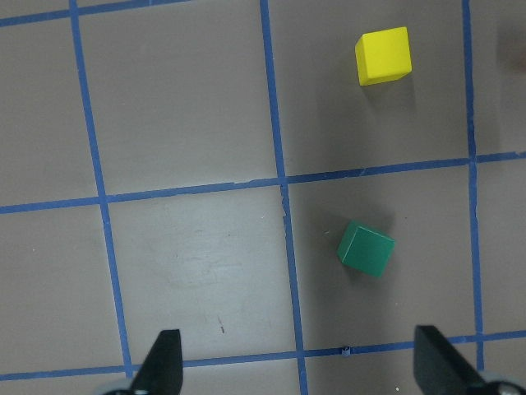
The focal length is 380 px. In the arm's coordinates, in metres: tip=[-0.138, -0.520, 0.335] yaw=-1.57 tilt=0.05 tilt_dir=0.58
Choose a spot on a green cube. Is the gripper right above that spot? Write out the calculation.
Green cube: pixel (366, 248)
Spot straight below the gripper: (284, 224)
Offset right in the picture ≈ 0.095 m
Offset up in the picture ≈ -0.024 m
Picture right, in the arm's axes = (cos(yaw), sin(yaw)) = (cos(-1.57), sin(-1.57)) = (0.001, -1.000)
Picture up, in the arm's axes = (-sin(yaw), cos(yaw)) = (1.000, 0.001)
Move = offset right * picture right + offset up * picture up = 0.095 * (0.001, -1.000) + (-0.024) * (1.000, 0.001) = (-0.024, -0.095) m
Target = tip + move = (-0.138, -0.520) + (-0.024, -0.095) = (-0.162, -0.615) m
Length of the move = sqrt((-0.024)^2 + (-0.095)^2) = 0.098 m
Lined up (within 0.02 m)? 0.098 >= 0.02, so no
